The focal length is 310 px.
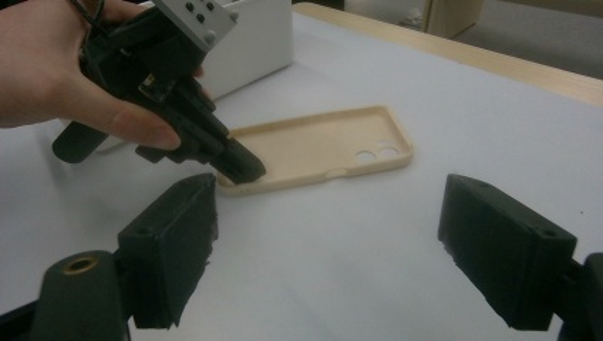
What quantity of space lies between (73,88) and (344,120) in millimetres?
221

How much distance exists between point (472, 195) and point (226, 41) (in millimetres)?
308

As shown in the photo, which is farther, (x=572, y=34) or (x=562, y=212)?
(x=572, y=34)

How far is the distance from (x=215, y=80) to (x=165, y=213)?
0.983ft

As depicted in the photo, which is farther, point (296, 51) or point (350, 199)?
point (296, 51)

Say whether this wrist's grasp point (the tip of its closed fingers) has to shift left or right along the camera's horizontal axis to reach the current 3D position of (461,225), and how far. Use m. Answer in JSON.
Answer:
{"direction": "right", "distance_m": 0.037}

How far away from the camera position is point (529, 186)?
232mm

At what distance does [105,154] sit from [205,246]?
28.5 centimetres

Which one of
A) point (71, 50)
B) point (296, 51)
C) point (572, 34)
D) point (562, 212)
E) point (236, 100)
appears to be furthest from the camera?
point (572, 34)

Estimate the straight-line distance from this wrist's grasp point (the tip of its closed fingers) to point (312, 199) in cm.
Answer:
13.4

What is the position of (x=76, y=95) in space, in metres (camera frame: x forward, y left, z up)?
(0.161, 0.118, 0.039)

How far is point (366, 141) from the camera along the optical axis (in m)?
0.285

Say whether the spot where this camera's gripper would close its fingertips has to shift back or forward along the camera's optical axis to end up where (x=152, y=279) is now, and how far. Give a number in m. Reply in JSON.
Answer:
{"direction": "back", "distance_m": 0.049}

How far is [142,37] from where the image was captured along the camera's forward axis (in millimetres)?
169

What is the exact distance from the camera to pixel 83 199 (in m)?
0.267

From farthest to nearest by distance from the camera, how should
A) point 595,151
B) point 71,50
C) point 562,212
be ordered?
point 595,151 → point 562,212 → point 71,50

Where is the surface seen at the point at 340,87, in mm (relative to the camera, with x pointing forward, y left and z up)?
(356, -46, 96)

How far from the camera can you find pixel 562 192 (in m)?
0.226

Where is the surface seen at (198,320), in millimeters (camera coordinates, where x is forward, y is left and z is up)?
(188, 63, -92)

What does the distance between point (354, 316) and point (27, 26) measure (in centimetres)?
24.0

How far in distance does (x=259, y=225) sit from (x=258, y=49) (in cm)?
21.8

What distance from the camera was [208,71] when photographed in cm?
33.1

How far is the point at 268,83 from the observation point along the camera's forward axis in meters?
0.375

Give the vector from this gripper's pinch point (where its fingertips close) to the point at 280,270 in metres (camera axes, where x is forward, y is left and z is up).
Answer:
(0.094, 0.022, -0.060)

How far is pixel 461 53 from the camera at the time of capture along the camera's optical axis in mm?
426

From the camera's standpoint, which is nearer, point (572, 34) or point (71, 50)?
point (71, 50)

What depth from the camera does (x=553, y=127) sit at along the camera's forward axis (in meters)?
0.276
